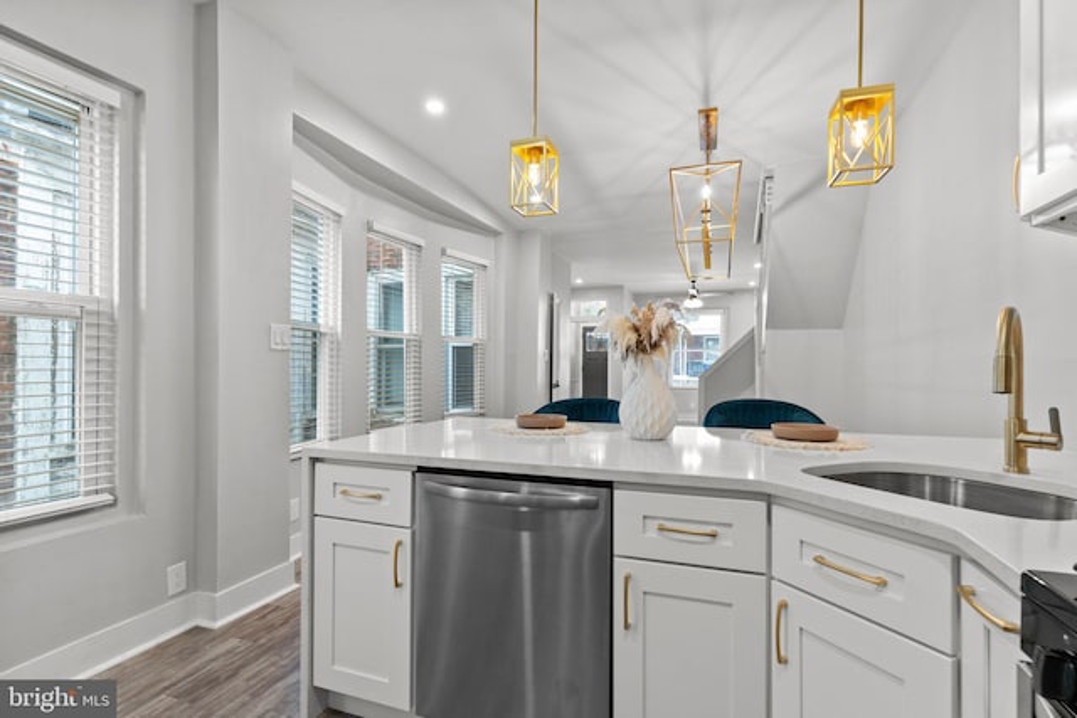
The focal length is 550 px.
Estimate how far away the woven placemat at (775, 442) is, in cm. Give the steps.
Edge pixels: (744, 437), (867, 446)
Actual span ≈ 38.6 cm
Span in pixels = √((867 − 744)² + (446 − 437)²) = 123 px
Distance = focal length × actual span / span in pixels = 550 × 38.6 / 123 = 172.6 cm
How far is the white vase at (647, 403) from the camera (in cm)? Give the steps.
Edge pixels: (647, 356), (647, 440)
Actual span ≈ 29.1 cm
Span in pixels = 440 − 356 = 84 px
Distance = focal length × actual span / span in pixels = 550 × 29.1 / 84 = 190.5 cm
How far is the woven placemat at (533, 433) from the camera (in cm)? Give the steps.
Edge pixels: (491, 430), (587, 427)
Actual span ≈ 36.4 cm
Span in pixels = √((587 − 491)² + (430 − 427)²) = 96 px
Distance = focal length × actual span / span in pixels = 550 × 36.4 / 96 = 208.5 cm
